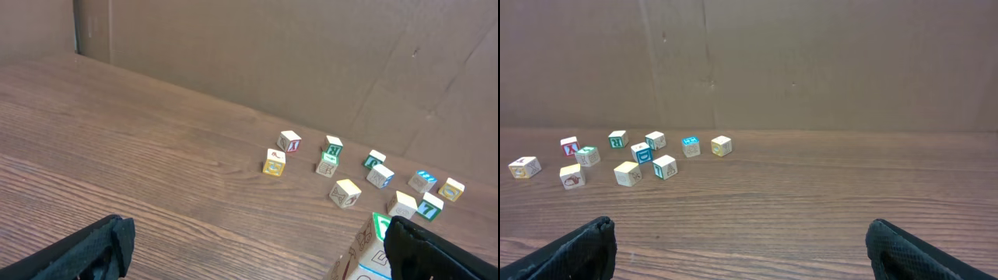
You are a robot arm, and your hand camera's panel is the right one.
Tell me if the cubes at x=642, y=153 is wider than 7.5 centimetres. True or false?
False
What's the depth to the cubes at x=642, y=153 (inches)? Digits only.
19.9
